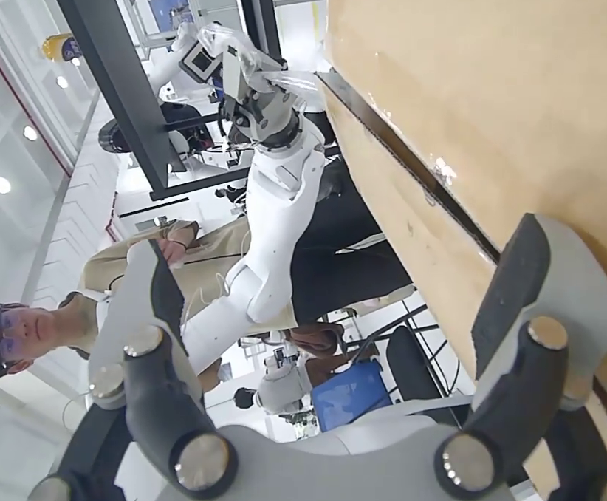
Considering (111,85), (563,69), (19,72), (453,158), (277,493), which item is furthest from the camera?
(19,72)

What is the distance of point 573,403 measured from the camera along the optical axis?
0.238 feet

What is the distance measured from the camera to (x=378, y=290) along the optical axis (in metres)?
0.778

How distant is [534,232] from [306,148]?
418mm

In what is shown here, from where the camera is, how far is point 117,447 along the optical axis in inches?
3.28

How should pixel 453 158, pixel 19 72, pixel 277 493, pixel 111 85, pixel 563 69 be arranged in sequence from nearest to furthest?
pixel 277 493 → pixel 563 69 → pixel 453 158 → pixel 111 85 → pixel 19 72

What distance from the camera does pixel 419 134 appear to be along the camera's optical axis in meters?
0.160

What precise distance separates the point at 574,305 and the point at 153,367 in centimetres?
9.0

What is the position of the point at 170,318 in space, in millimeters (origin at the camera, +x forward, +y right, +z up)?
(101, -34, -18)

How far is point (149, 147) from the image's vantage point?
2.669 feet

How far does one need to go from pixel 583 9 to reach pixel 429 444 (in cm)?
10.3

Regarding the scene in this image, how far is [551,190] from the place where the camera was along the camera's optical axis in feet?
0.322

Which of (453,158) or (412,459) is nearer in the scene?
(412,459)

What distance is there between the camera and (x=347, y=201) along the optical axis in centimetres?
74.3

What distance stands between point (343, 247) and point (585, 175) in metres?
0.675

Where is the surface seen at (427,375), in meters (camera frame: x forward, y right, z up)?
(1.126, 0.377, -0.393)

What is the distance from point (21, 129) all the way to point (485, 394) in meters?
6.247

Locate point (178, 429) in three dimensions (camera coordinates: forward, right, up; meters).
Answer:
(0.071, -0.022, -0.032)

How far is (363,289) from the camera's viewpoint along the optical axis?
0.764 m

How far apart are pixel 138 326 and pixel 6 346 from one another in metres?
1.111

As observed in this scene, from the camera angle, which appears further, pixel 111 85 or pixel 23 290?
pixel 23 290

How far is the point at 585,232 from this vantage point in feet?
0.297
